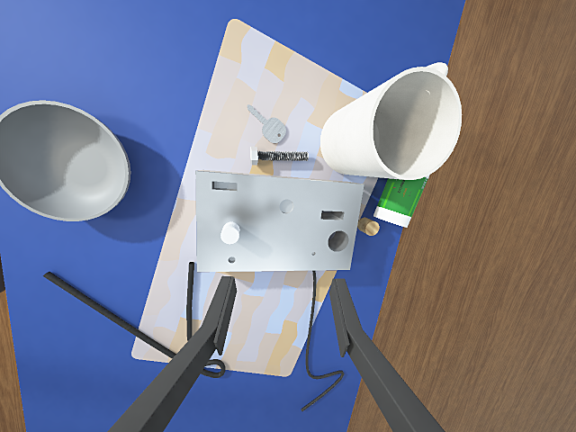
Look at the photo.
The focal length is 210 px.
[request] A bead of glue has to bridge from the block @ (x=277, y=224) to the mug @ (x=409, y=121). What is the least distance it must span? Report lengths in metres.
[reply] 0.01 meters
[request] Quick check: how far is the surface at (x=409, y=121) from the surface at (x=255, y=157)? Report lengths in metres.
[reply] 0.18 meters
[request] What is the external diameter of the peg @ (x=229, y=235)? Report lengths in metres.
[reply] 0.02 meters
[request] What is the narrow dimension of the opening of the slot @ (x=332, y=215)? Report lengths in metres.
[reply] 0.01 meters
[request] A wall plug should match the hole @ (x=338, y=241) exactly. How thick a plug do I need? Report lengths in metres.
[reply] 0.03 meters
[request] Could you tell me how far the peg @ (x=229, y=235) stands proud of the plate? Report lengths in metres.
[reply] 0.02 meters
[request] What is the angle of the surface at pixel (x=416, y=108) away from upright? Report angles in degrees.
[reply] 0°
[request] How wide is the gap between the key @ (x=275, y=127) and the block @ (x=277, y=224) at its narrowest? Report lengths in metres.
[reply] 0.04 meters
